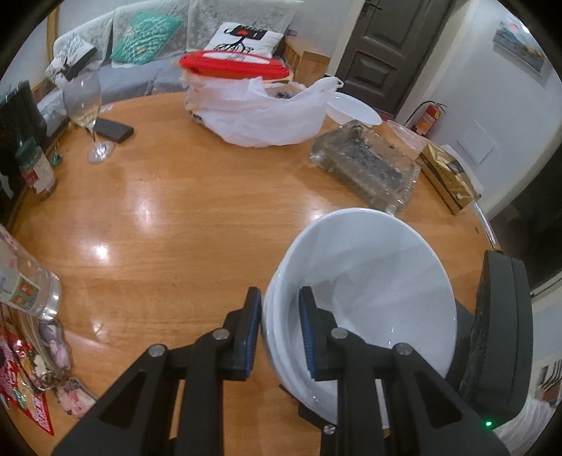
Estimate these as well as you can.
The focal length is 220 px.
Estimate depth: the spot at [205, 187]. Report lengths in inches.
9.3in

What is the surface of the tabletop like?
It is a glossy brown wood surface with bright light reflections.

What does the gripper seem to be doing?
Holding a white round dish

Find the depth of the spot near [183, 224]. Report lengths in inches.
8.1in

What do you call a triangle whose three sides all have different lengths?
A scalene triangle

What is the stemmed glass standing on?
The stemmed glass is standing on the shiny wooden table.

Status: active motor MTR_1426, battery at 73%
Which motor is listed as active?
MTR_1426

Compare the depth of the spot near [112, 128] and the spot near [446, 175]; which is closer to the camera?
the spot near [112, 128]

